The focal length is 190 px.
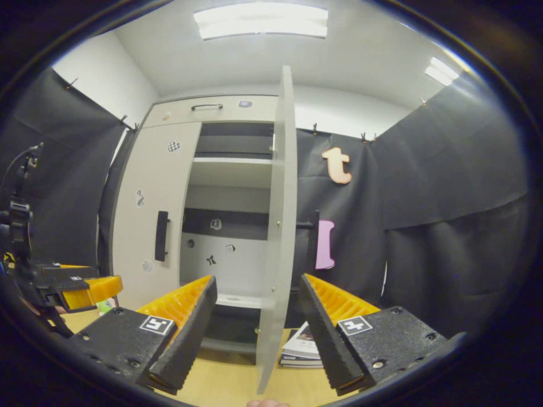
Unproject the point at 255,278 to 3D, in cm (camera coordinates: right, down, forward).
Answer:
(-6.3, 35.5, 69.4)

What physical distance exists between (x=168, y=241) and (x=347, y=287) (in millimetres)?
979

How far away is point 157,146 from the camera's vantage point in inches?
18.63

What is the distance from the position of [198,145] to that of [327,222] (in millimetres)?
792

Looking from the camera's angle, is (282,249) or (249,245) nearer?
(282,249)

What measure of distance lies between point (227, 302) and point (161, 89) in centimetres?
255.3

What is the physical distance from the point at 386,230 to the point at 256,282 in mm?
851

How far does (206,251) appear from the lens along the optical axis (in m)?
0.71

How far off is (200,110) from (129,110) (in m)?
1.45

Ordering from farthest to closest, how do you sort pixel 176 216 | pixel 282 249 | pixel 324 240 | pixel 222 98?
pixel 324 240, pixel 222 98, pixel 176 216, pixel 282 249

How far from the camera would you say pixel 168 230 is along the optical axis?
420 mm

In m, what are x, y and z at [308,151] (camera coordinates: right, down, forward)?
(0.247, -0.389, 1.128)

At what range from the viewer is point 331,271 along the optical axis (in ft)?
3.04

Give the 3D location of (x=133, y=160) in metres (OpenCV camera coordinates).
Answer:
(-0.445, -0.164, 0.450)

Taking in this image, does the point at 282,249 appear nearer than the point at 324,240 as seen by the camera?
Yes

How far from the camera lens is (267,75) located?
1.53 m

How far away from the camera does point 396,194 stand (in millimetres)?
891

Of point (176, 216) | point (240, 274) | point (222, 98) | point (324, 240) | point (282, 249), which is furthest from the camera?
point (324, 240)

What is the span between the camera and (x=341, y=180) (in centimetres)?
106.7

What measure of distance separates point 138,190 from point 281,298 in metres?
0.51

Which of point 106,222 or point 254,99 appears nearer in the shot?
point 254,99

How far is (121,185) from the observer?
0.42 metres

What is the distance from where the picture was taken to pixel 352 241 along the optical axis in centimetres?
96.9
